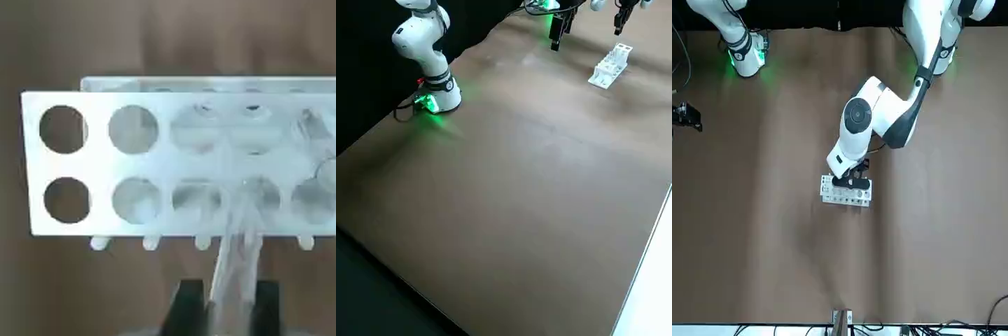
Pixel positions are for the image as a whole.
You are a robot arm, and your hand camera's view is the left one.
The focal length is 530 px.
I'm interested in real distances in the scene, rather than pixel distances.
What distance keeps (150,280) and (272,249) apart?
86 mm

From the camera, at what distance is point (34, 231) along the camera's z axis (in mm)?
266

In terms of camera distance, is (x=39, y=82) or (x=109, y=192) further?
(x=39, y=82)

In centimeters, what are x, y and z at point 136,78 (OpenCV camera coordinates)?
(-1.9, -5.6, 33.6)

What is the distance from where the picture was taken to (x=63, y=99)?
0.815 feet

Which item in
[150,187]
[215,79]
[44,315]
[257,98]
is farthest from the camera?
[44,315]

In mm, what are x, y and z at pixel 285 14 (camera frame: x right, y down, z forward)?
(72, -95, 315)

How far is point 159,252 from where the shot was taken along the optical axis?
1.199ft

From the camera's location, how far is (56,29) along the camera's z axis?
337 millimetres

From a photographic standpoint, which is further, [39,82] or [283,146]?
[39,82]

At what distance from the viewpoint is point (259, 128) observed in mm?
241

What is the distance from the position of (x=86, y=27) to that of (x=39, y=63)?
3.8cm

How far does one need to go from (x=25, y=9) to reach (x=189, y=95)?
152 millimetres

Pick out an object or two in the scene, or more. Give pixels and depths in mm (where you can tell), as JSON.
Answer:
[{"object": "rack", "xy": [94, 170], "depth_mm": 254}, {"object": "clear test tube", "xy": [227, 310]}]

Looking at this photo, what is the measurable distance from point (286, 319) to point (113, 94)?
213 mm

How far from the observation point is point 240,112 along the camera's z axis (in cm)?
23.9

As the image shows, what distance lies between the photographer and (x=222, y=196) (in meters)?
0.249

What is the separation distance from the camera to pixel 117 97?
244 millimetres
